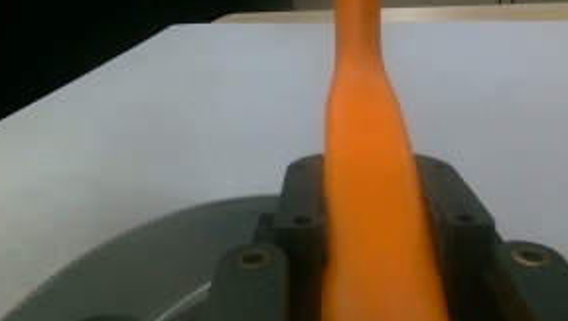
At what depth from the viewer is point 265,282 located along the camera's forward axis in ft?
0.218

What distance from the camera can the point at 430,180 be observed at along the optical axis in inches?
3.68

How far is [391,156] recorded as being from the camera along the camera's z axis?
0.100m

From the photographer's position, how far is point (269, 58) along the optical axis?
1.364 ft

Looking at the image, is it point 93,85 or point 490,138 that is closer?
point 490,138

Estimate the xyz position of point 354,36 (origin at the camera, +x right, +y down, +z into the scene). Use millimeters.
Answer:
(26, -45, 155)

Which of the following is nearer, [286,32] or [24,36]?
[286,32]

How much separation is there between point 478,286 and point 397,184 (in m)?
0.027

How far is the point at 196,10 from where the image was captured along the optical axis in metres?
1.050

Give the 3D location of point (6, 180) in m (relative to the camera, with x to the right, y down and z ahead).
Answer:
(-0.209, 0.015, 0.346)

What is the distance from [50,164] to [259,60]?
0.199 meters

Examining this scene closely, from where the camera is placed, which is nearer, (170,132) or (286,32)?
(170,132)

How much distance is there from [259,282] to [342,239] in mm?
24

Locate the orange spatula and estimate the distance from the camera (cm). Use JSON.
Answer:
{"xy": [365, 174], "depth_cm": 9.6}

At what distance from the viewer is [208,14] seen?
3.535 feet

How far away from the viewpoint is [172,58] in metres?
0.490

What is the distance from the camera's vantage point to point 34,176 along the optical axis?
13.40 inches

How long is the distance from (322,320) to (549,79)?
25.8cm
